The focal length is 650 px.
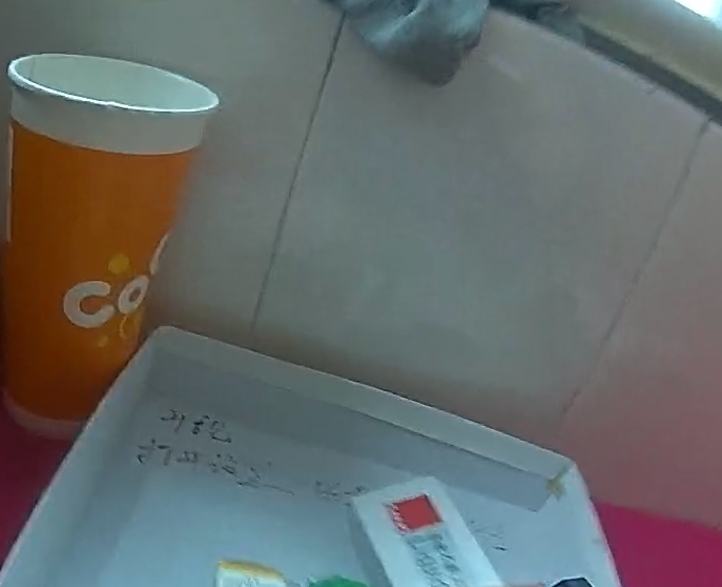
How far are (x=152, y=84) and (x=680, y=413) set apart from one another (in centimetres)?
36.1

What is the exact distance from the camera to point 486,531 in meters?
0.331

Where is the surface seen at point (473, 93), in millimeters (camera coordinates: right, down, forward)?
(55, -96, 298)

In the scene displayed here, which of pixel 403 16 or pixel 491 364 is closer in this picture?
pixel 403 16

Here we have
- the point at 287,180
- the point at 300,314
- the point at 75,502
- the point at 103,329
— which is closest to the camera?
the point at 75,502

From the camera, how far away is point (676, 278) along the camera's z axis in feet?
1.126

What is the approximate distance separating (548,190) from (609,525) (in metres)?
0.220

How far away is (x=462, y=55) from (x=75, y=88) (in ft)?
0.559

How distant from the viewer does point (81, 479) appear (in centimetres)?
23.2

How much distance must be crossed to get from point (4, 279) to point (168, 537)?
0.132 meters

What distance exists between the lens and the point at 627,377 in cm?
36.8

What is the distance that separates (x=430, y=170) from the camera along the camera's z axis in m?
0.312

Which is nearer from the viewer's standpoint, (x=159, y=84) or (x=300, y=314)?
(x=159, y=84)

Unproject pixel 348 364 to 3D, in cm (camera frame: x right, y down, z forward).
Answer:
(-0.7, 3.9, 35.4)

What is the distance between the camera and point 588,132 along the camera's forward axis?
308mm

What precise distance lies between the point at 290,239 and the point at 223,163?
0.051m

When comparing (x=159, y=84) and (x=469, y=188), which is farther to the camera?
(x=469, y=188)

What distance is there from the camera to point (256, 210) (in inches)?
12.42

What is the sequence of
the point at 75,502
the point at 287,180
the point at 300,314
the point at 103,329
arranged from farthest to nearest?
the point at 300,314, the point at 287,180, the point at 103,329, the point at 75,502

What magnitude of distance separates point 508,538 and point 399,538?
0.105 meters

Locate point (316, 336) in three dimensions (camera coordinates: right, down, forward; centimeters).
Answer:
(-2.4, 2.3, 34.5)

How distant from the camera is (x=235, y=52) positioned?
28.2 centimetres

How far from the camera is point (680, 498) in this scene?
0.412 m
